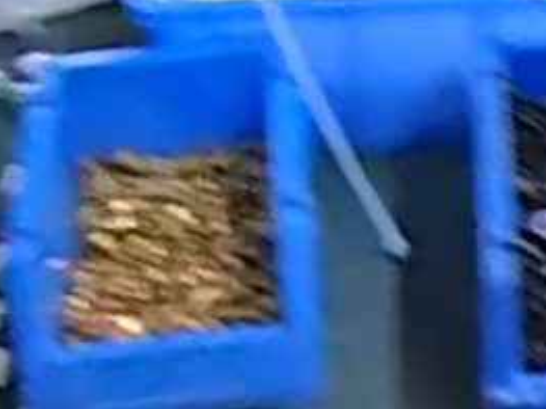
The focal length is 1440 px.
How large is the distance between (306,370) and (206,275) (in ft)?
0.206

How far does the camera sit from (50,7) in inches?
28.91

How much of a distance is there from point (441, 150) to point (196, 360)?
0.542ft

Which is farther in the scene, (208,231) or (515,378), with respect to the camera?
(208,231)

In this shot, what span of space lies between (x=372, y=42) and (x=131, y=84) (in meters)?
0.104

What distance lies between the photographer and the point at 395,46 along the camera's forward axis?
1.897ft

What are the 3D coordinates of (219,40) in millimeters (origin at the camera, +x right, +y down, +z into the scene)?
(-22, -68, 604)

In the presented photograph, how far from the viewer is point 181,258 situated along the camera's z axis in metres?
0.568

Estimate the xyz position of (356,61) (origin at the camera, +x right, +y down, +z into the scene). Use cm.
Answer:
(3.4, -5.8, 58.4)

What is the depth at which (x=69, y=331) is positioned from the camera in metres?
0.539

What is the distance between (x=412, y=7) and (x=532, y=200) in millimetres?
101

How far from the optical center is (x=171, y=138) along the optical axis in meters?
0.619

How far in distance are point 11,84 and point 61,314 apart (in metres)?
0.194

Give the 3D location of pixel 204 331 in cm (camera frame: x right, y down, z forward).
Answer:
(-2.5, 4.6, 52.9)

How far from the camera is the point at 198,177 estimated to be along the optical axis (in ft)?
1.996

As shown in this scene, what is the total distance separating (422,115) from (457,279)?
3.42 inches

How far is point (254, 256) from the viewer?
1.826 feet

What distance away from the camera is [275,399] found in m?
0.518

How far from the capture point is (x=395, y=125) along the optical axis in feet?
2.022
